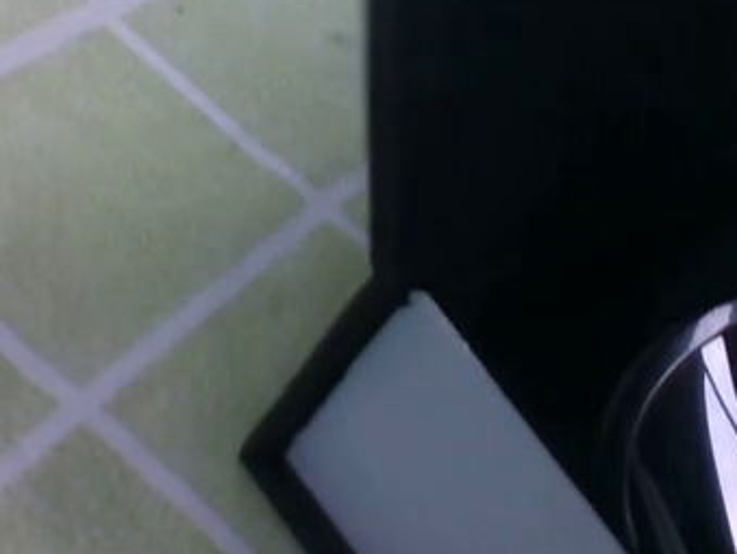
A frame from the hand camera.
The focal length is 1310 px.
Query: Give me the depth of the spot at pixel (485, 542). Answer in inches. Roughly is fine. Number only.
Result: 5
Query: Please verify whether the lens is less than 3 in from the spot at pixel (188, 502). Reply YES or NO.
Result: NO
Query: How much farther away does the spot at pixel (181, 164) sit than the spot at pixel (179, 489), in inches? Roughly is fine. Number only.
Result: 1
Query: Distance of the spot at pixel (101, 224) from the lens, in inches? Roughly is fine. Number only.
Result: 6
